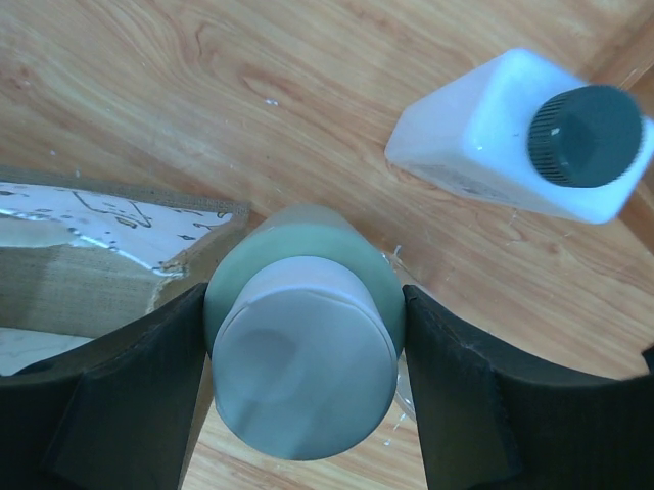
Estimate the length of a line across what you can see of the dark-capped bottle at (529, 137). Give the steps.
True size ≈ 11.3 cm
Edge pixels: (428, 95), (637, 183)
Size in the image = √((637 − 428)² + (183 − 95)²) = 227 px
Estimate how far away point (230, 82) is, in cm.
29.4
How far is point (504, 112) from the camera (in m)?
0.15
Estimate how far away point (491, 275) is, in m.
0.33
